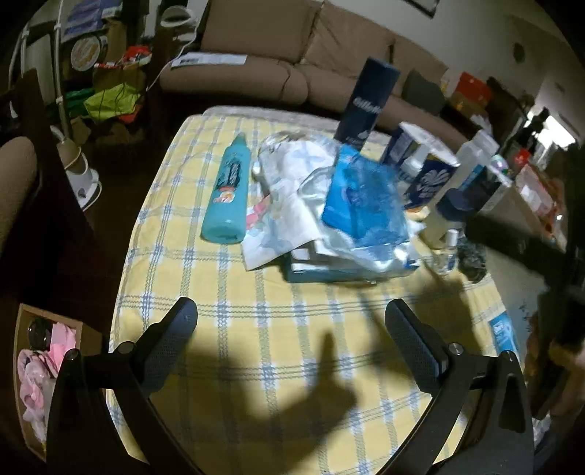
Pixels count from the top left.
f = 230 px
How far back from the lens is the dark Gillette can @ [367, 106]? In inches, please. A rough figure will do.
10 in
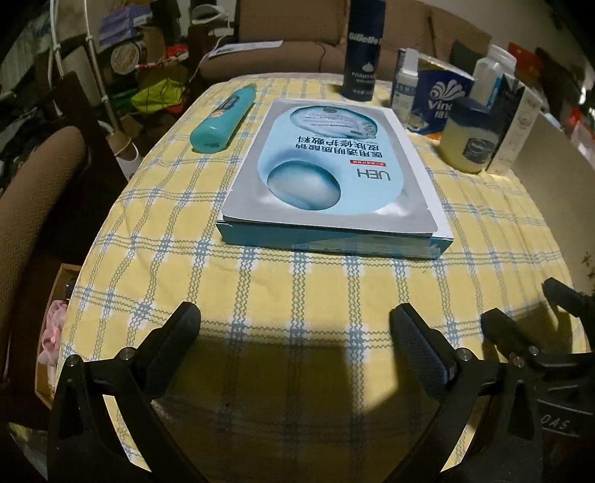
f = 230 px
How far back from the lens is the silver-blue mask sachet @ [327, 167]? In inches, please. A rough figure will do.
5 in
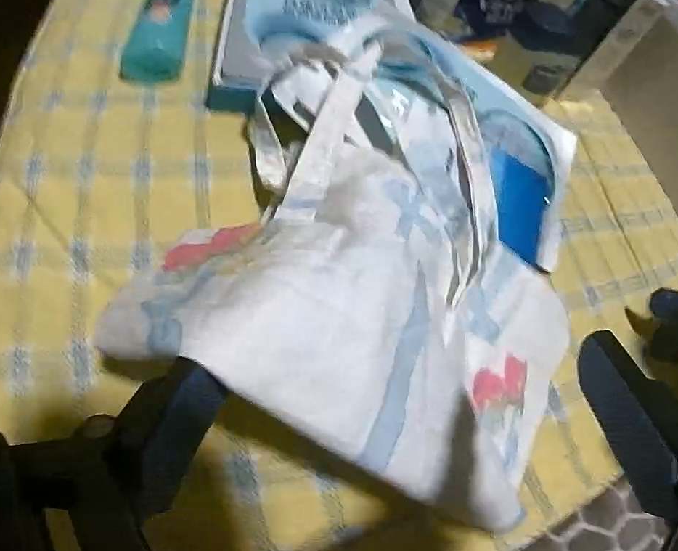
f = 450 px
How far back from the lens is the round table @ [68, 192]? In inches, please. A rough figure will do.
7 in
